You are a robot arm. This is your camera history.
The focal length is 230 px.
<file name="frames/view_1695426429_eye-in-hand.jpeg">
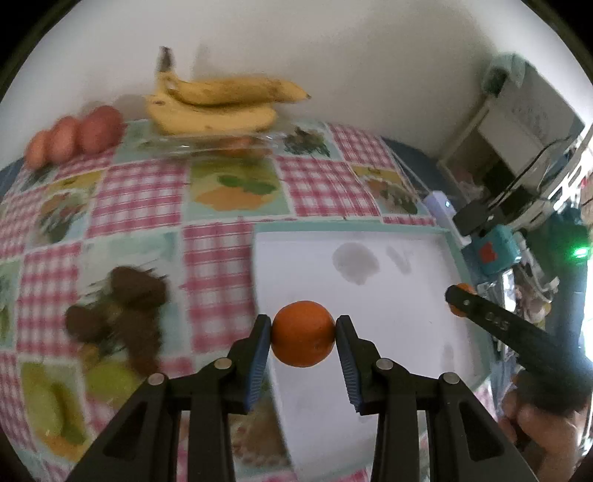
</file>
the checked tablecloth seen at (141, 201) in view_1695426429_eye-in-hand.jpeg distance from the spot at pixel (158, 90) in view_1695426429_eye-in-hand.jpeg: 134 millimetres
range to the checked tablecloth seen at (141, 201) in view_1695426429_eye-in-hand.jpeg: 201 millimetres
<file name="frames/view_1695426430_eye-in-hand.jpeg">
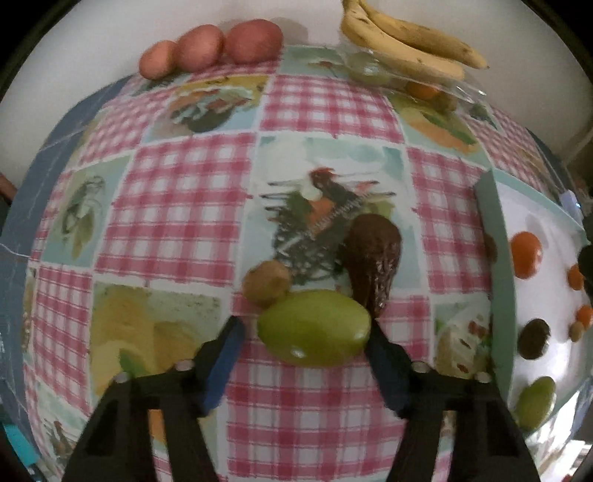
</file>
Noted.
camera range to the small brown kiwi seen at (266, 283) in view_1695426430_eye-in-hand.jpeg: 110 millimetres
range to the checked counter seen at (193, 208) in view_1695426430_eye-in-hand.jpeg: 142 millimetres
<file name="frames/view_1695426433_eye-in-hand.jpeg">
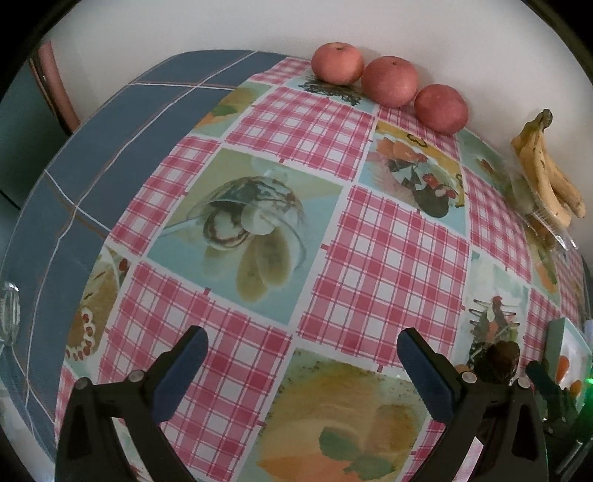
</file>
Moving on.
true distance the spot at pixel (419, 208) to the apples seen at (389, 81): 172 millimetres
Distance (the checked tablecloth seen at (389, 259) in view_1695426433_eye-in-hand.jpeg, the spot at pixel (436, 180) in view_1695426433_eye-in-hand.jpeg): 112 millimetres
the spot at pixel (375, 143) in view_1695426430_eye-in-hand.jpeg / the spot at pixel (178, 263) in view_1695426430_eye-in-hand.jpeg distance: 172 millimetres
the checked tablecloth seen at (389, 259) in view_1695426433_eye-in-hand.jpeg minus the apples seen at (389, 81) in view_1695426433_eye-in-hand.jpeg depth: -40 millimetres
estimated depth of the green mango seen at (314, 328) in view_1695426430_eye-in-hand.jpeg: 92 millimetres
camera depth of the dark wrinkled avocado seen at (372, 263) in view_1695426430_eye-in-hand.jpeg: 107 millimetres
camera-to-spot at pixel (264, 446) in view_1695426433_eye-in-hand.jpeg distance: 106 millimetres
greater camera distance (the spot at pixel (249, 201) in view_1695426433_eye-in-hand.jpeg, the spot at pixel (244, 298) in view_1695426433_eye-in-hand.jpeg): The spot at pixel (249, 201) in view_1695426433_eye-in-hand.jpeg
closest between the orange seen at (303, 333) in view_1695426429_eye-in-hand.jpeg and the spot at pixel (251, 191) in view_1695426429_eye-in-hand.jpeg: The orange seen at (303, 333) in view_1695426429_eye-in-hand.jpeg
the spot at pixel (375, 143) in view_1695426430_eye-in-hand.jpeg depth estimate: 160 millimetres
